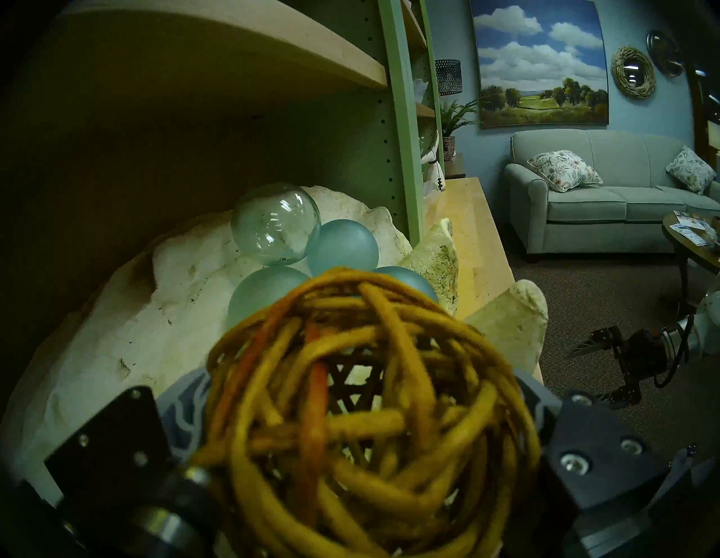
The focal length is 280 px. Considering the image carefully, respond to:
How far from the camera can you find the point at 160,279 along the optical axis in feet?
0.763

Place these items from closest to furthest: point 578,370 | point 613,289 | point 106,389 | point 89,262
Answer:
point 106,389, point 89,262, point 578,370, point 613,289

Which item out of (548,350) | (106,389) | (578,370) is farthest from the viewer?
(548,350)

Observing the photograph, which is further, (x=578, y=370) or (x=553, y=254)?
(x=553, y=254)

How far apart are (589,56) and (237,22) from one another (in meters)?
3.217

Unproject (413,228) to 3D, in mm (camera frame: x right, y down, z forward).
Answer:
(97, -92, 482)

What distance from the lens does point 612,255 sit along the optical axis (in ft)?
5.993

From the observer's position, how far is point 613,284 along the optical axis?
5.119 feet

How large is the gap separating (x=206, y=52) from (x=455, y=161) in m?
2.262

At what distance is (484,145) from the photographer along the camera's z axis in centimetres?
239.4

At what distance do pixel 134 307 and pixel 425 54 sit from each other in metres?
1.335

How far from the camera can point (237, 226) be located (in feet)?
0.920

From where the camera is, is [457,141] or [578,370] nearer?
[578,370]

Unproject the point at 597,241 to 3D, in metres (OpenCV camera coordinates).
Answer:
(1.713, -0.278, 1.732)

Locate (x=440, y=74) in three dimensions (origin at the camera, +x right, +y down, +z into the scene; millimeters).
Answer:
(642, -1633, 1956)

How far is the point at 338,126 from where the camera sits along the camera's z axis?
44.5 centimetres

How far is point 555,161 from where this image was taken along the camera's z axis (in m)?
1.791

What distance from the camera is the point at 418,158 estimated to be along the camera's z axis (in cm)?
47.7

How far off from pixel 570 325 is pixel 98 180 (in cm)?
183.7

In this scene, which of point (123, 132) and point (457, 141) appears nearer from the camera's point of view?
point (123, 132)

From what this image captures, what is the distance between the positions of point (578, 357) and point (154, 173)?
1.628 metres

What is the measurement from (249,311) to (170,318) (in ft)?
0.247

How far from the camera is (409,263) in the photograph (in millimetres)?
294
